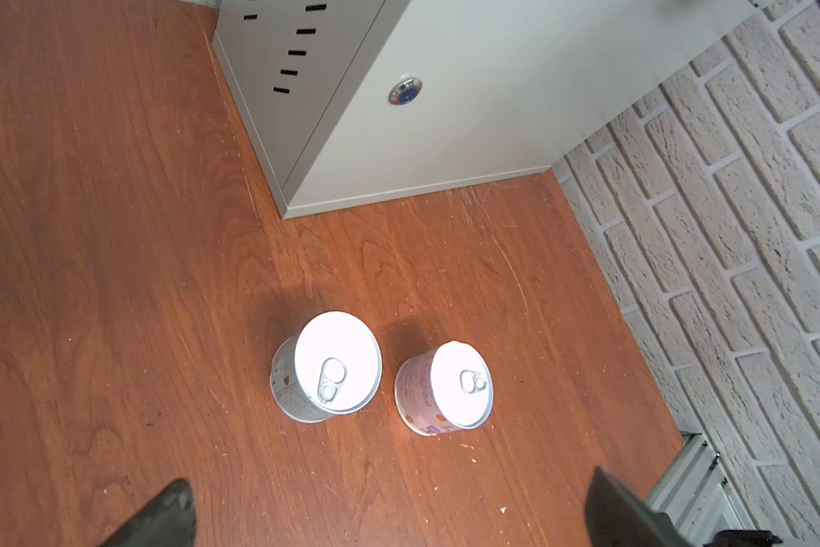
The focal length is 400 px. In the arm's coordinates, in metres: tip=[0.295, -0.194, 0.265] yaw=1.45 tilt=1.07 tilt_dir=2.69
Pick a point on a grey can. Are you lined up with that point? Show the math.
Grey can: pixel (326, 368)
Where the gripper would land if lowered vertically: (210, 506)
Gap right in the picture ≈ 0.058 m
Gap up in the picture ≈ 0.087 m
Picture right, in the arm's axes = (cos(yaw), sin(yaw)) = (cos(1.45), sin(1.45)) = (0.121, 0.993)
Picture up, in the arm's axes = (-sin(yaw), cos(yaw)) = (-0.993, 0.121)
Move = gap right × picture right + gap up × picture up = 0.058 × (0.121, 0.993) + 0.087 × (-0.993, 0.121) = (-0.079, 0.068) m
Goal = tip + move = (0.295, -0.194) + (-0.079, 0.068) = (0.216, -0.126) m
Distance to move = √((-0.079)² + 0.068²) = 0.104 m
Lined up (within 0.02 m)? 0.104 ≥ 0.02, so no
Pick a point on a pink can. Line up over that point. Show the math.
Pink can: pixel (445, 389)
Where the gripper would land if lowered vertically: (210, 506)
Gap right in the picture ≈ 0.174 m
Gap up in the picture ≈ 0.085 m
Picture right, in the arm's axes = (cos(yaw), sin(yaw)) = (cos(1.45), sin(1.45)) = (0.121, 0.993)
Picture up, in the arm's axes = (-sin(yaw), cos(yaw)) = (-0.993, 0.121)
Move = gap right × picture right + gap up × picture up = 0.174 × (0.121, 0.993) + 0.085 × (-0.993, 0.121) = (-0.063, 0.183) m
Goal = tip + move = (0.295, -0.194) + (-0.063, 0.183) = (0.232, -0.011) m
Distance to move = √((-0.063)² + 0.183²) = 0.194 m
Lined up already (within 0.02 m)? 0.194 ≥ 0.02, so no
